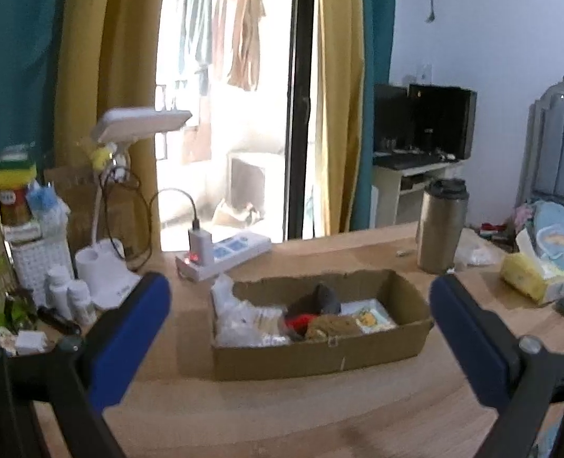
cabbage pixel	Not in view
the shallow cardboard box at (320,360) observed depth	0.34 m
